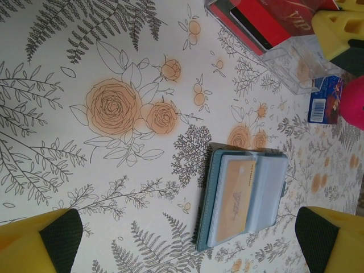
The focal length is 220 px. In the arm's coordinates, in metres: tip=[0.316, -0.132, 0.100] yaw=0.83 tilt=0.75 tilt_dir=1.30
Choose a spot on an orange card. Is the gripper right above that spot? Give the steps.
Orange card: pixel (238, 199)
Spot straight below the gripper: (110, 172)
Error right in the image: about 0.136 m
Error up in the image: about -0.056 m
Image right, in the arm's axes = (cos(yaw), sin(yaw)) = (cos(0.83), sin(0.83)) = (0.675, 0.738)
Image up, in the arm's axes = (-sin(yaw), cos(yaw)) = (-0.738, 0.675)
Move = error right * image right + error up * image up = 0.136 * (0.675, 0.738) + (-0.056) * (-0.738, 0.675) = (0.133, 0.063) m
Target = tip + move = (0.316, -0.132) + (0.133, 0.063) = (0.449, -0.069) m
Length of the move = sqrt(0.133^2 + 0.063^2) = 0.147 m
Lined up (within 0.02 m)? 0.147 >= 0.02, so no
